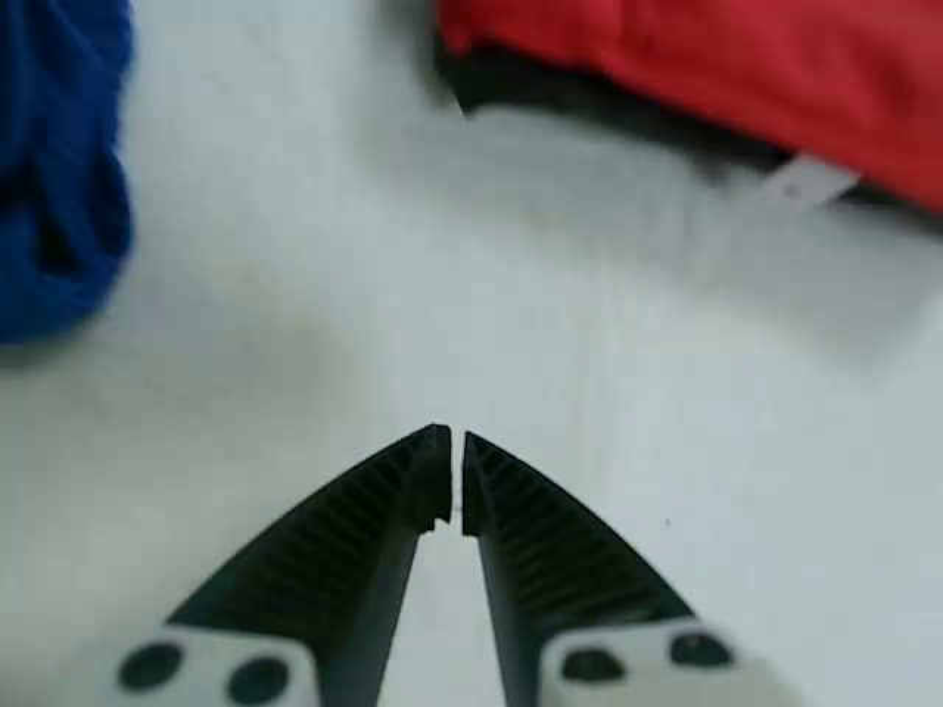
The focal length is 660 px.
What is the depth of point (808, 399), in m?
0.184
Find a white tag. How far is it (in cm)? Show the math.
Position in the image: (805, 183)
Edge pixels: (772, 172), (842, 194)
Span in the image = sqrt((842 - 772)**2 + (194 - 172)**2) = 73 px
Real span ~ 1.8 cm
Depth = focal length * real span / span in the image = 660 * 1.8 / 73 = 16.3 cm
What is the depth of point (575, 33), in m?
0.128
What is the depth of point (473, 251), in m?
0.170
